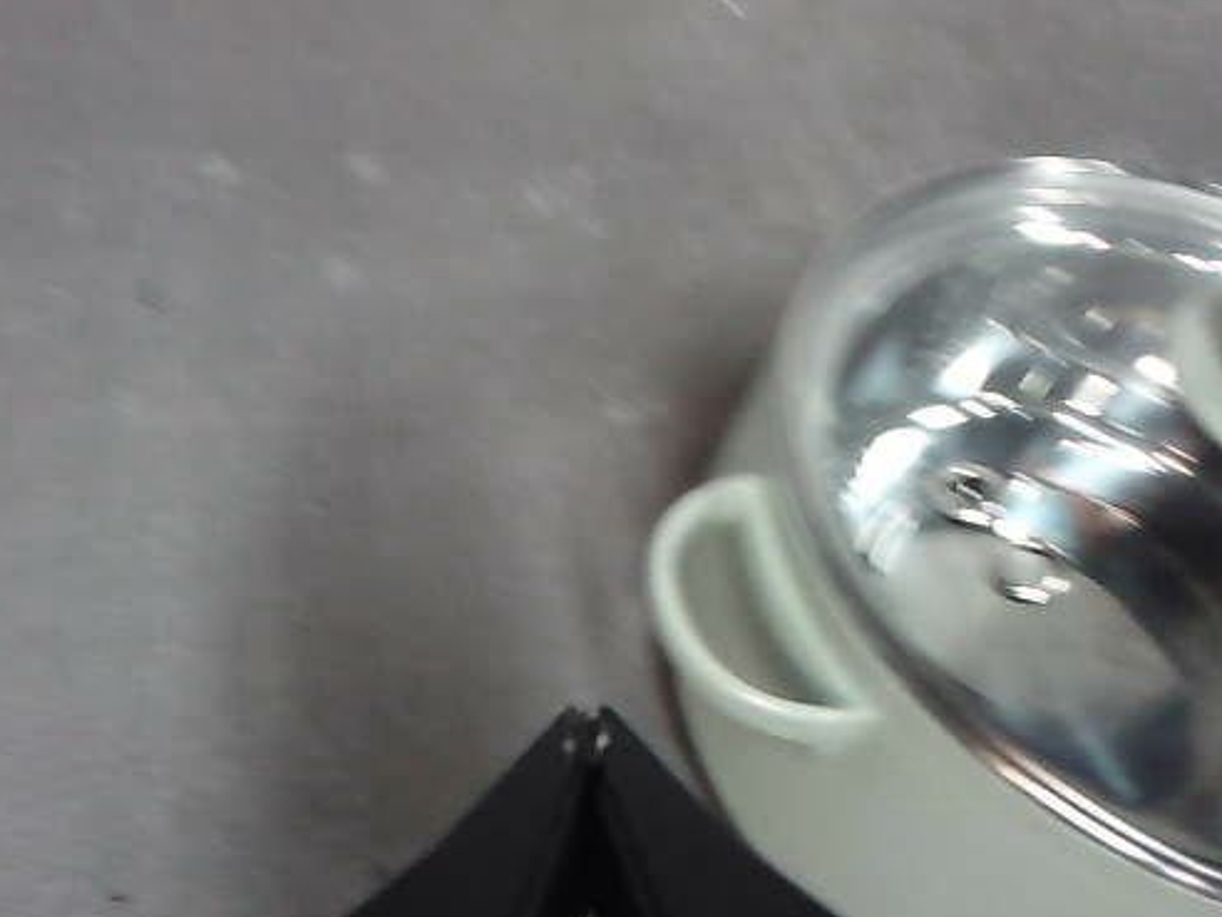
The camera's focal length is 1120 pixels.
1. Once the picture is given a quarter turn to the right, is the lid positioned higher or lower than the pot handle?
lower
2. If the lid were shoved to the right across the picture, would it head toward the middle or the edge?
the edge
